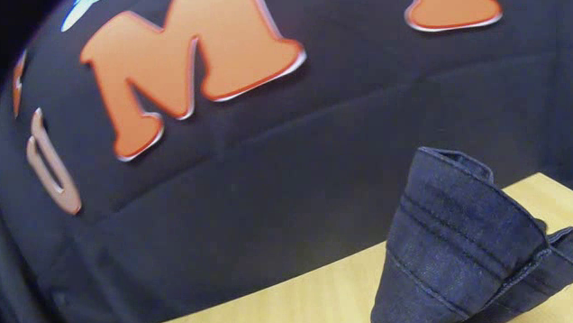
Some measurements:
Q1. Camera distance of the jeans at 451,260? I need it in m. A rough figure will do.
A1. It's about 0.08 metres away.

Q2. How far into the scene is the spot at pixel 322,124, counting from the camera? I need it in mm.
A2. Roughly 453 millimetres from the viewpoint.

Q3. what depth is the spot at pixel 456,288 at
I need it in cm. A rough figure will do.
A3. Somewhere near 8 centimetres.

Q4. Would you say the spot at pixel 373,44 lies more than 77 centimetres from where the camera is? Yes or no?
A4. No.

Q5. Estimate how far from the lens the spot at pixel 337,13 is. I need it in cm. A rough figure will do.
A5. Looks like 38 centimetres.

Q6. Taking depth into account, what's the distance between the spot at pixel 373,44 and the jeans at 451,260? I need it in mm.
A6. Approximately 402 millimetres.

